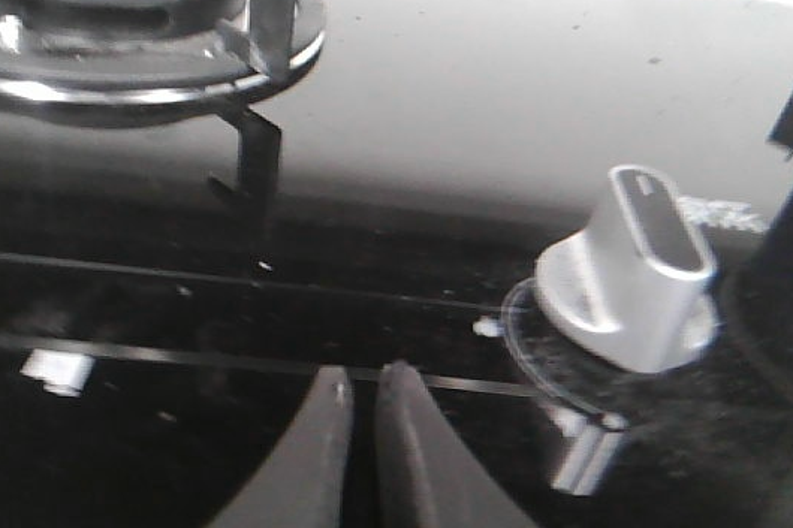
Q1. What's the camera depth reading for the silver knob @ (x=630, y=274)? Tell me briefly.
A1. About 164 mm from the camera.

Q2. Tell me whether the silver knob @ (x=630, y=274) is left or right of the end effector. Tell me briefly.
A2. right

